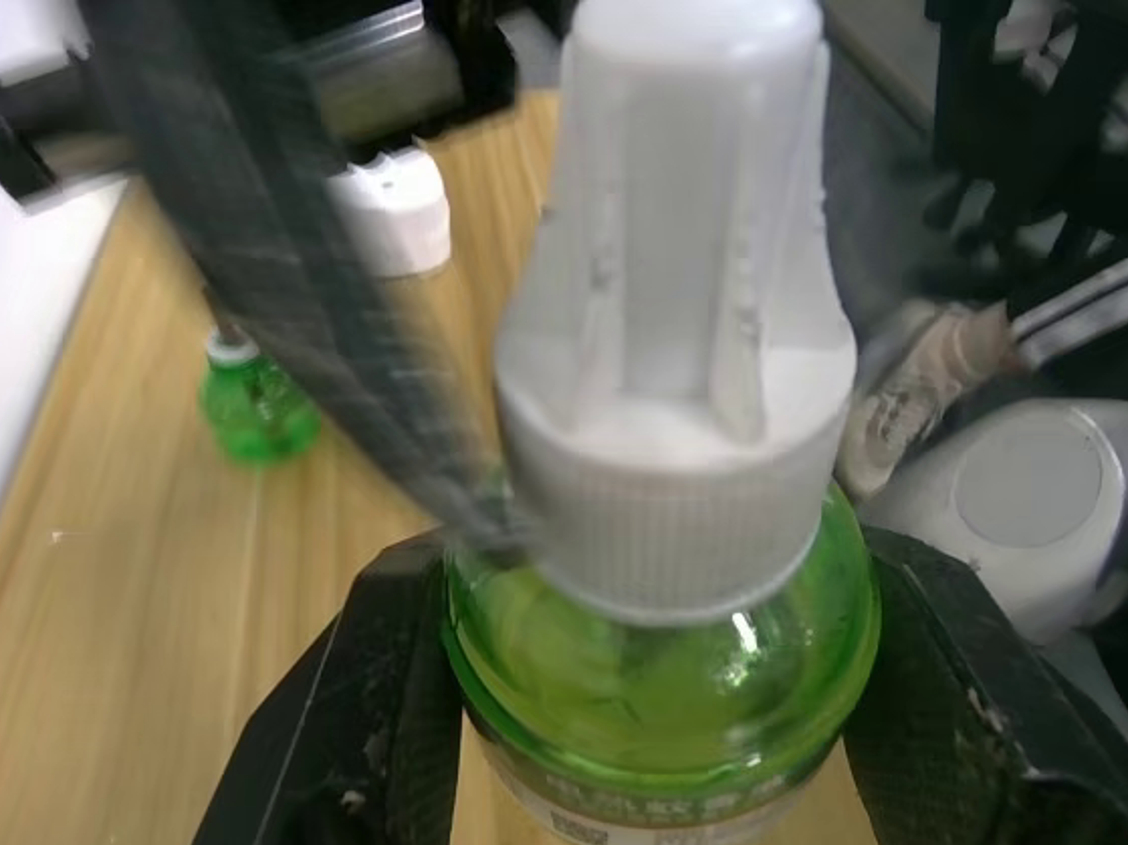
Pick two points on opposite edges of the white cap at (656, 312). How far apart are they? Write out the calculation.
Real span ≈ 2.4 cm
Opposite edges: (509, 312), (842, 312)
Span in the image = 842 - 509 = 333 px
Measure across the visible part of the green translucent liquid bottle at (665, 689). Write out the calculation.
Real span ≈ 3.6 cm
Opposite edges: (474, 723), (873, 653)
Span in the image = √((873 - 474)² + (723 - 653)²) = 405 px
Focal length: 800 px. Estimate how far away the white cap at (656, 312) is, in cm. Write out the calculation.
Depth = focal length × real span / span in the image = 800 × 2.4 / 333 = 5.8 cm
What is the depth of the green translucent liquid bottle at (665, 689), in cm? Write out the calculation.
Depth = focal length × real span / span in the image = 800 × 3.6 / 405 = 7.1 cm
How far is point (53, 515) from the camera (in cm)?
32.3
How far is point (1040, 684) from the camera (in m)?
0.062
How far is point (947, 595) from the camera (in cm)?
7.0
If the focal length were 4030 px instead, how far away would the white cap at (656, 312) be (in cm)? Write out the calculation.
Depth = focal length × real span / span in the image = 4030 × 2.4 / 333 = 29.0 cm
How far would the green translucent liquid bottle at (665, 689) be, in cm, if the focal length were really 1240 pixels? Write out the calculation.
Depth = focal length × real span / span in the image = 1240 × 3.6 / 405 = 11.0 cm
